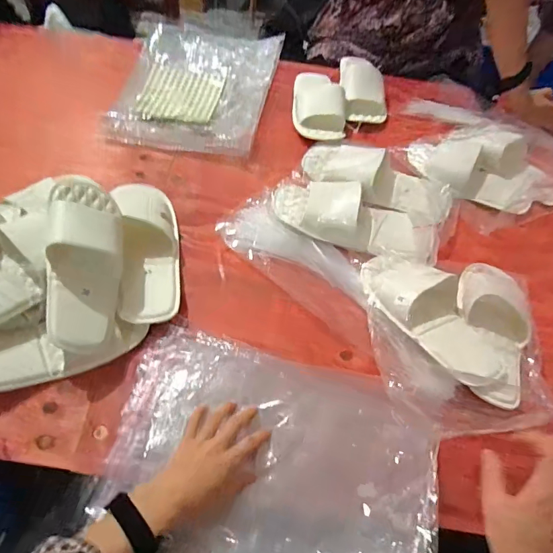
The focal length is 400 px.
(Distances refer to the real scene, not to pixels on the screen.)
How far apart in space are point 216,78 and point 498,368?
0.774 meters

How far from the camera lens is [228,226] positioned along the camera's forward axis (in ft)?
2.179

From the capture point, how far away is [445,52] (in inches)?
39.39

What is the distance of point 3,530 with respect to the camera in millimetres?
688

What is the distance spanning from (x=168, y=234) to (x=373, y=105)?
1.643ft

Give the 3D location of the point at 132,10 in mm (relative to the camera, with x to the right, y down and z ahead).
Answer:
(-376, -665, 1122)

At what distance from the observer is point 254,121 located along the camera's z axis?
0.782 meters

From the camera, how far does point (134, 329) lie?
53.7cm

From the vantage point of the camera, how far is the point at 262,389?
522 mm

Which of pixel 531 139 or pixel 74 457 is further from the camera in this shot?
pixel 531 139

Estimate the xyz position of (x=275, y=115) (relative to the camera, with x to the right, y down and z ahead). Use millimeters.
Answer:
(-7, -302, 841)

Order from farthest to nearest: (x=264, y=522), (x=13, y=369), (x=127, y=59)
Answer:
1. (x=127, y=59)
2. (x=13, y=369)
3. (x=264, y=522)

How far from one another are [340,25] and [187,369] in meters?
0.857

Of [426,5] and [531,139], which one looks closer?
[531,139]

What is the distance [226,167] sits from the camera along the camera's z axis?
2.505 feet

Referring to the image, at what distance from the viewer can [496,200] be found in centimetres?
75.6

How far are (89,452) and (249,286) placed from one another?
31.4cm

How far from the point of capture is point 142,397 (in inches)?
19.45

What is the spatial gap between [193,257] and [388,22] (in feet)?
2.353

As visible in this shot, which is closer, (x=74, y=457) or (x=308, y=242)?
(x=74, y=457)

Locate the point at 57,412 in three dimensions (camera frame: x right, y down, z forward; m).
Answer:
(-0.281, 0.175, 0.475)

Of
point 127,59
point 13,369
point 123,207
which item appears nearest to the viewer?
point 13,369

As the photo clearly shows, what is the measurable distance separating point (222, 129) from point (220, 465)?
1.945ft
